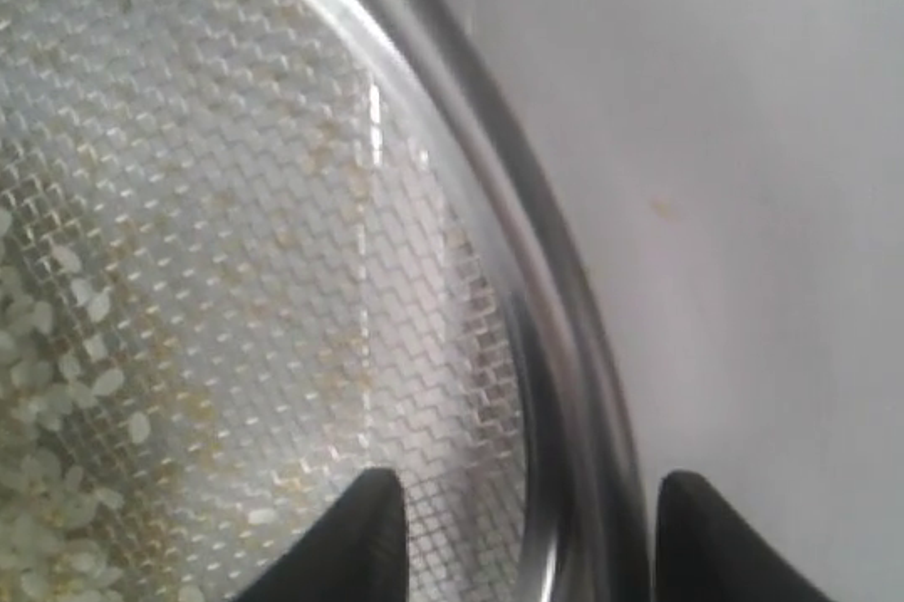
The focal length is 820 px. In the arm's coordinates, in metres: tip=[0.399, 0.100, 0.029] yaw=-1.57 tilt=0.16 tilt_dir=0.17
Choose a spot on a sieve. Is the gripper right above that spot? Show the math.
Sieve: at (292, 270)
Going straight down, the gripper lands at: (528, 558)
Error right in the picture ≈ -0.036 m
Error up in the picture ≈ 0.040 m
Picture right, in the arm's axes = (cos(yaw), sin(yaw)) = (cos(-1.57), sin(-1.57)) = (0.001, -1.000)
Picture up, in the arm's axes = (-sin(yaw), cos(yaw)) = (1.000, 0.001)
Move = error right * picture right + error up * picture up = -0.036 * (0.001, -1.000) + 0.040 * (1.000, 0.001) = (0.040, 0.036) m
Goal = tip + move = (0.399, 0.100) + (0.040, 0.036) = (0.439, 0.136) m
Length of the move = sqrt(0.040^2 + 0.036^2) = 0.054 m
Lined up (within 0.02 m)? 0.054 >= 0.02, so no
